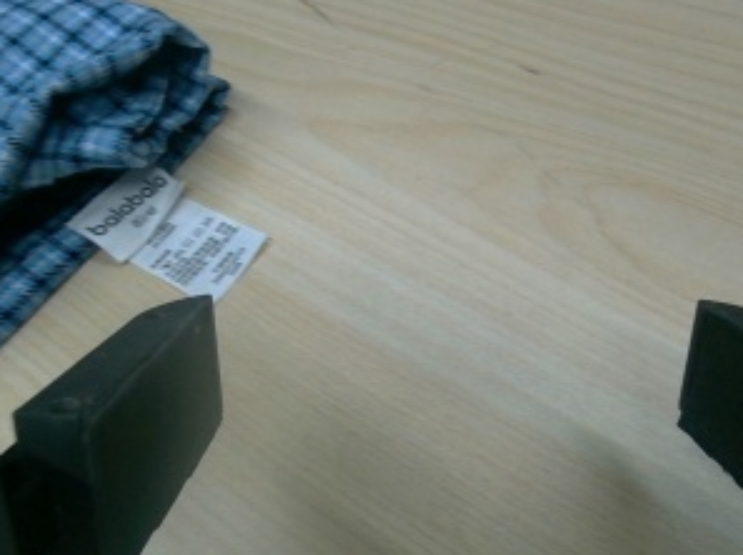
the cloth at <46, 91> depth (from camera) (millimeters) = 133
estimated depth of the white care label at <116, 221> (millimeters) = 150
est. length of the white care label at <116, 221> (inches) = 1.1
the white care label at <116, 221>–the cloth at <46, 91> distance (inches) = 1.4
